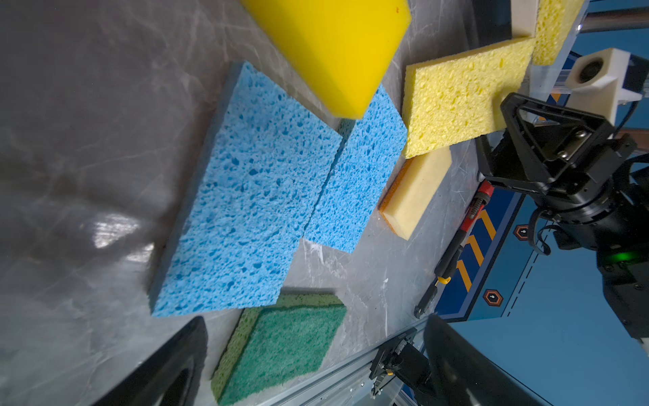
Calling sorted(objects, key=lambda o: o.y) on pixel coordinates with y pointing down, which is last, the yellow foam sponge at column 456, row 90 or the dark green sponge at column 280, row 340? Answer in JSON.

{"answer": "the dark green sponge"}

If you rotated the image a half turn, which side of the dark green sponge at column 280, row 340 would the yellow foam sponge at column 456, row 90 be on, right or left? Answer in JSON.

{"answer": "left"}

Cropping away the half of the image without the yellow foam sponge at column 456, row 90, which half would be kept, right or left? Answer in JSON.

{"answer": "right"}

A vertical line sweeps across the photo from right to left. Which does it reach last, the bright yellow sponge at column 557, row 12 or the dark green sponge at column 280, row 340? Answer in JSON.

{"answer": "the dark green sponge"}

